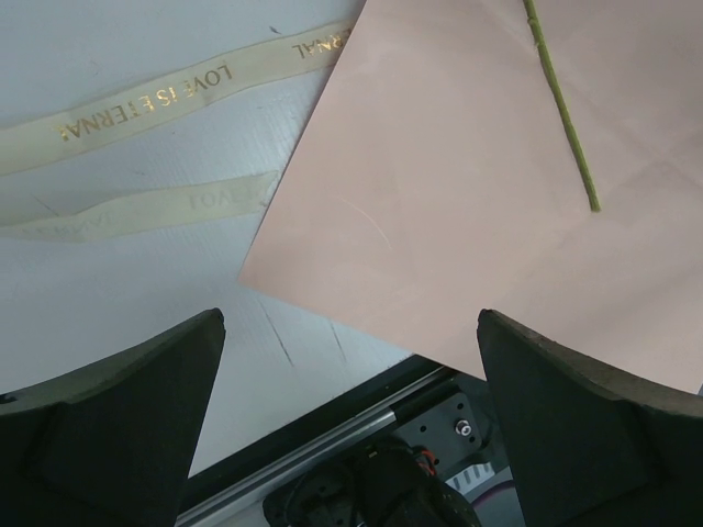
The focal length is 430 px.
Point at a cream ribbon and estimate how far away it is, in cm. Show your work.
Position in the image: (42, 142)
Endpoints: (168, 75), (182, 115)
Apparent size = √((182 − 168)² + (115 − 75)²) = 42 px
Physical size ≈ 2.5 cm
Distance from the camera = focal length × physical size ÷ apparent size = 430 × 2.5 ÷ 42 = 25.6 cm
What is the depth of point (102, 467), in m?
0.078
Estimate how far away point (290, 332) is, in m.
0.327
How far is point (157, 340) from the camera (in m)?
0.110
